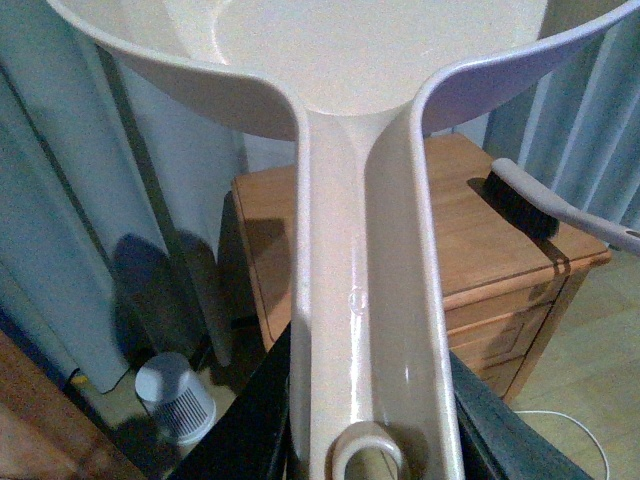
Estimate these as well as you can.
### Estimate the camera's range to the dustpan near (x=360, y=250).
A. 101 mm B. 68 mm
A

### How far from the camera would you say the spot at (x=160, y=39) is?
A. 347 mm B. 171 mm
B

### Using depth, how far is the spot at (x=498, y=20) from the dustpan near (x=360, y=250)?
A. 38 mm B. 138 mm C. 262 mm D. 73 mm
B

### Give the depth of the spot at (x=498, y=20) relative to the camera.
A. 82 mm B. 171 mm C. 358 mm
B

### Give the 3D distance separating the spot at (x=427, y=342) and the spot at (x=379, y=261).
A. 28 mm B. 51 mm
A

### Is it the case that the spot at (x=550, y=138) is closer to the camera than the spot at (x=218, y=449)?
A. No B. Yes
A

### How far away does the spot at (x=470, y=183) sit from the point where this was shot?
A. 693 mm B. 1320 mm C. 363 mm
A

